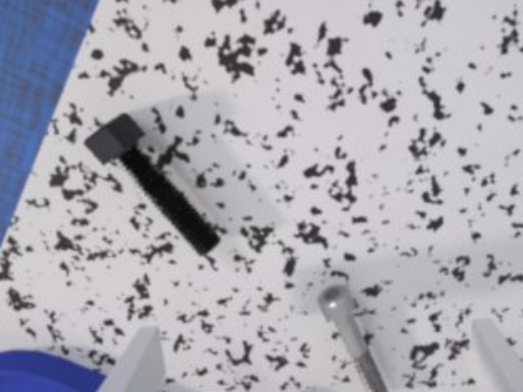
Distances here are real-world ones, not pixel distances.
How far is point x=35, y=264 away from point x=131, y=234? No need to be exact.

4 centimetres

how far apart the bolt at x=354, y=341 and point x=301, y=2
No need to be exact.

12 centimetres

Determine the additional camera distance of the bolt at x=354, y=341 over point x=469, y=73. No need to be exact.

3 centimetres

